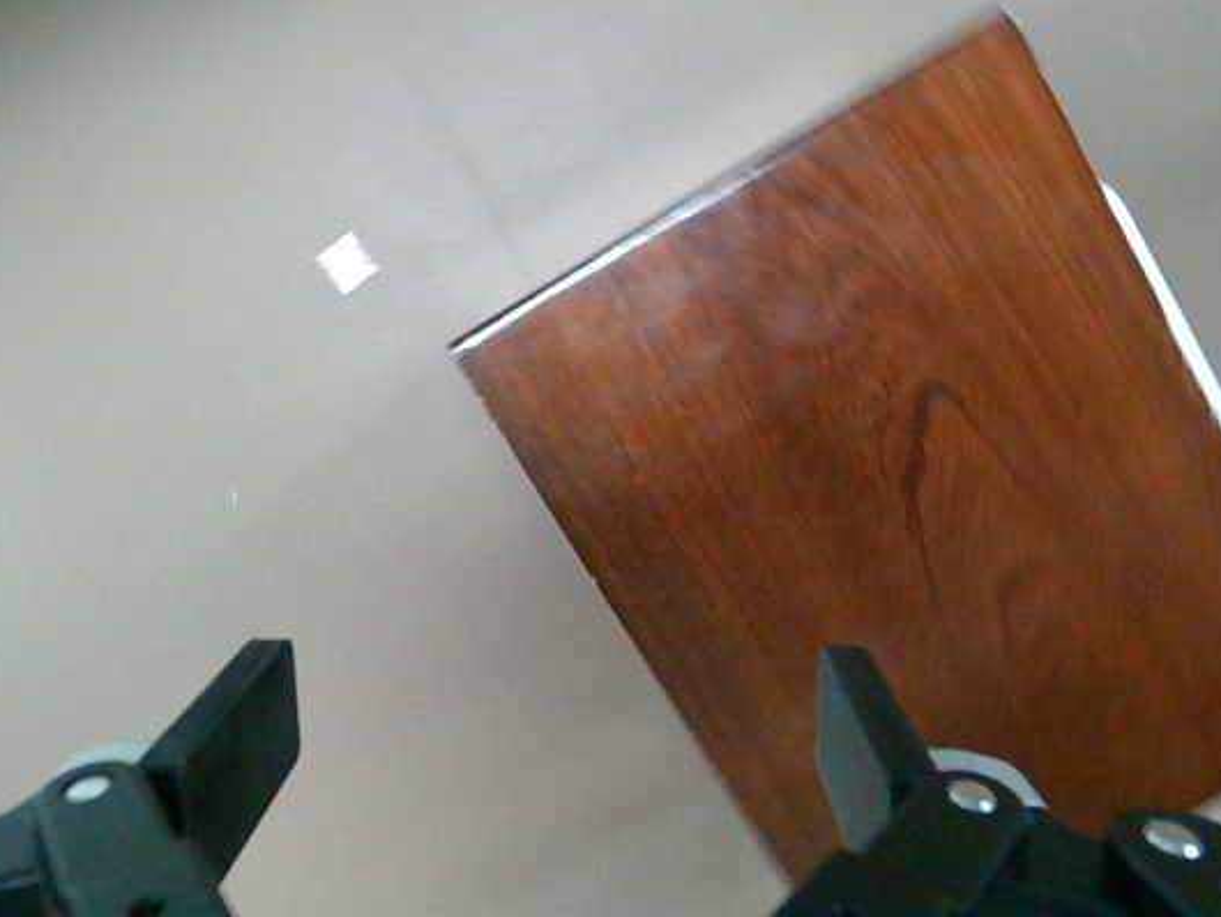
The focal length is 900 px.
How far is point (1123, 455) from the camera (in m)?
0.363
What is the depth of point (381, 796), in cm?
59.5
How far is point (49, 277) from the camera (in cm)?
55.1
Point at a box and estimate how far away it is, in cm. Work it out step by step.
Position in the image: (945, 436)
Endpoints: (657, 677), (1182, 361)
Size in pixels = sqrt((1182 - 657)^2 + (677 - 361)^2) = 613 px
Physical size ≈ 25.0 cm
Depth = focal length * physical size / size in pixels = 900 * 25.0 / 613 = 36.7 cm
